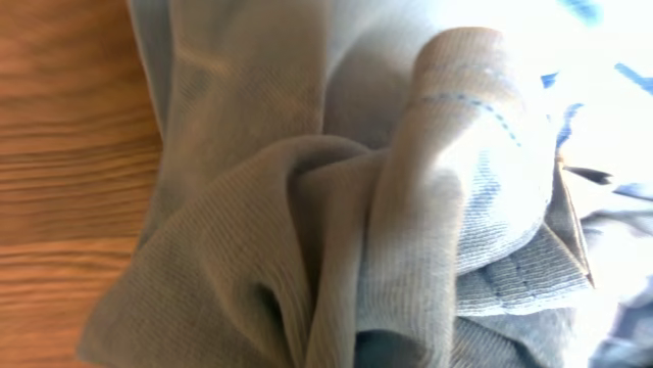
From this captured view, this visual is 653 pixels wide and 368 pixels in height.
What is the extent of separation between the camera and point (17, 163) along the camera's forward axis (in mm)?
129

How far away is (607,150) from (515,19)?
73 millimetres

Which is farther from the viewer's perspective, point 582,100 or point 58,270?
point 58,270

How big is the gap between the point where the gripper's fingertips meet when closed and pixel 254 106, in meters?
0.065

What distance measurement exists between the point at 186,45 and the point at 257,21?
26 millimetres

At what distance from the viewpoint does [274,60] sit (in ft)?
0.358

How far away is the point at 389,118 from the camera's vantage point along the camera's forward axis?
12.3 cm

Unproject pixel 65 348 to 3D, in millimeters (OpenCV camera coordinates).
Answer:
(-140, 87, 175)

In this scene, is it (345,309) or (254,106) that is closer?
(345,309)

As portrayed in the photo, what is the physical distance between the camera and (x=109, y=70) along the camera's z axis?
11.6 centimetres

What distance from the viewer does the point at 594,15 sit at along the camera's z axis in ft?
0.382

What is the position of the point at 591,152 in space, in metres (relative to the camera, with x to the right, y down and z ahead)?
(0.112, -0.014, 0.140)

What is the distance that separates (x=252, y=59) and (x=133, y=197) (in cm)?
7.9

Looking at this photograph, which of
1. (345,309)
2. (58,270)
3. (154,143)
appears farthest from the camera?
(58,270)

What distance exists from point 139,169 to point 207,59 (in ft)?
0.179

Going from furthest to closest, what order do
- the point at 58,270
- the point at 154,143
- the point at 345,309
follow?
1. the point at 58,270
2. the point at 154,143
3. the point at 345,309

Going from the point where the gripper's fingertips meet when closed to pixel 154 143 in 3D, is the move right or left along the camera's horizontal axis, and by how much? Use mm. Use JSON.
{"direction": "left", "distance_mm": 67}

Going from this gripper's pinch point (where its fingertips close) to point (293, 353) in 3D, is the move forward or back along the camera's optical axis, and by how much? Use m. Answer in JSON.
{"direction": "back", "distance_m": 0.035}

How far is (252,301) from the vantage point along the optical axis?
7.1 centimetres

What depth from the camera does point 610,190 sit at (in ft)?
0.486

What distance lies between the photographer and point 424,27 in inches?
4.50

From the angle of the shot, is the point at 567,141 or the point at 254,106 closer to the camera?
the point at 254,106

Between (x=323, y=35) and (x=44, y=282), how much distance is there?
0.170 metres

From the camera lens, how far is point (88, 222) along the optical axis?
14.3cm

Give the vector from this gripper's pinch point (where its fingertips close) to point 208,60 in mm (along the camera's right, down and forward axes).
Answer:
(-40, -76, 18)

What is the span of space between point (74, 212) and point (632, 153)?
0.240m

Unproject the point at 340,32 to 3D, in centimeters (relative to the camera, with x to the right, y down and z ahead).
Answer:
(0.4, -5.2, 11.2)
